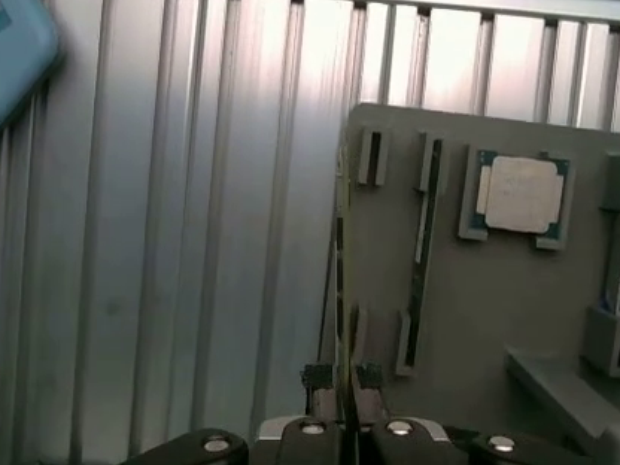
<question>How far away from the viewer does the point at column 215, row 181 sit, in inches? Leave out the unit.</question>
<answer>14.8</answer>
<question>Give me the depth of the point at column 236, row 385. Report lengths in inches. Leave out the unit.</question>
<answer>15.2</answer>
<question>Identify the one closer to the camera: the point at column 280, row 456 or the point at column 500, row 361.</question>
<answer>point at column 280, row 456</answer>
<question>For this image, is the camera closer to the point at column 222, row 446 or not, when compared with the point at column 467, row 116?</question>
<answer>yes</answer>
